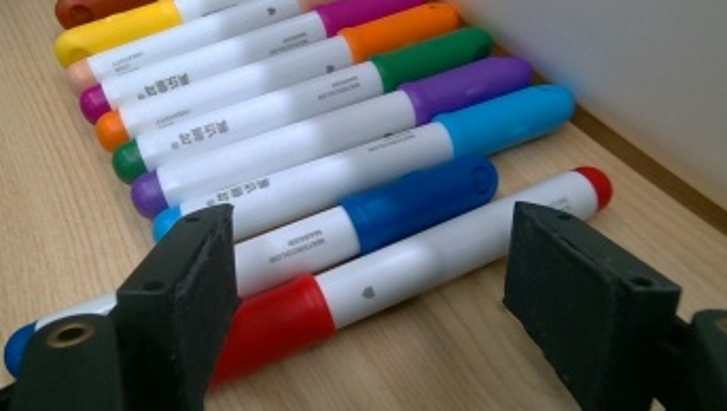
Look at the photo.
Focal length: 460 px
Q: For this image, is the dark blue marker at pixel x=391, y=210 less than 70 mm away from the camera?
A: No
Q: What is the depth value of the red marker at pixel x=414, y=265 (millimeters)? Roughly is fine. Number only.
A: 119
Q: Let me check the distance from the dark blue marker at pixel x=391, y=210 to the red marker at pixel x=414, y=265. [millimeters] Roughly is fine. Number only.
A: 16
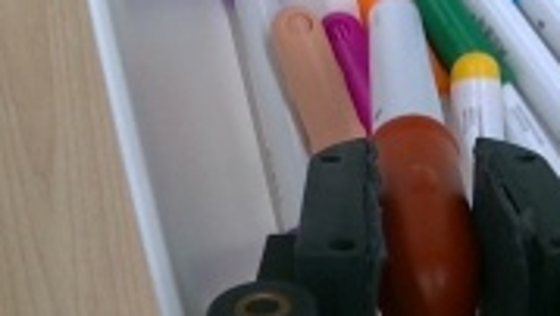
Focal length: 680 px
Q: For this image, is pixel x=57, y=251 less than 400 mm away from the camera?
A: Yes
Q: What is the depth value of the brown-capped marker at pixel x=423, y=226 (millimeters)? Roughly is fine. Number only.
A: 95
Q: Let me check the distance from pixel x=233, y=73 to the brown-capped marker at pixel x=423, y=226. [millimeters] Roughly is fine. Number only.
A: 142
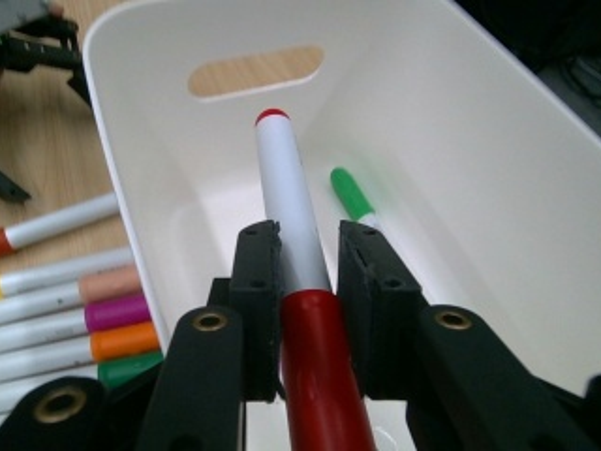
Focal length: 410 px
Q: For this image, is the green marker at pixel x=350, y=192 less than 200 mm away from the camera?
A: No
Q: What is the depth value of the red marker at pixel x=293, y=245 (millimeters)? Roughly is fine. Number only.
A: 106
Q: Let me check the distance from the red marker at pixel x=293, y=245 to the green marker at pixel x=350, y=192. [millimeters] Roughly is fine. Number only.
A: 203
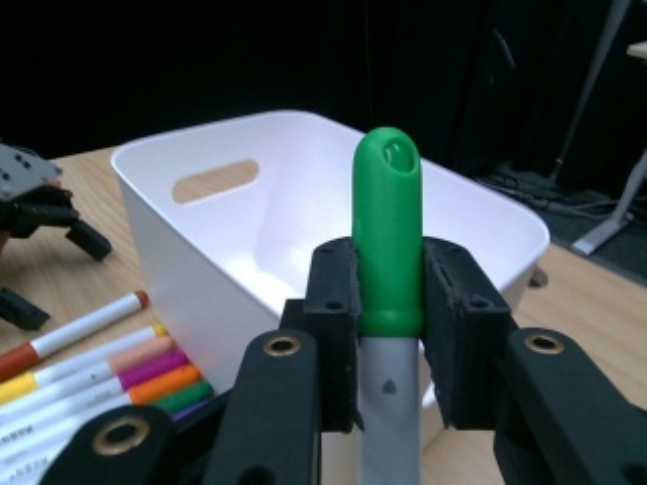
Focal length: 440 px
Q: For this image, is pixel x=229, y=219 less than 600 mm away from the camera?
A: Yes
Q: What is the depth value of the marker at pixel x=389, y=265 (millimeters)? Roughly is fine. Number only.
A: 98
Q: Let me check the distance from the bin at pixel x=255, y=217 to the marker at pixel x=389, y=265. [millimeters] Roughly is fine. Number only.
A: 338
